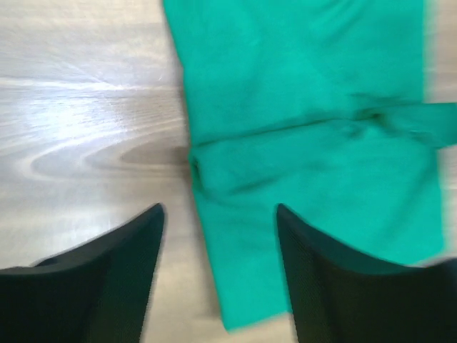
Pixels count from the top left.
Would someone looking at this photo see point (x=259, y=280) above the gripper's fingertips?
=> no
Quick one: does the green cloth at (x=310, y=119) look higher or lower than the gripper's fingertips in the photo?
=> higher
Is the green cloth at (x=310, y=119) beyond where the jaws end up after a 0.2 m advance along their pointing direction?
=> no
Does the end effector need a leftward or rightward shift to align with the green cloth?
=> right
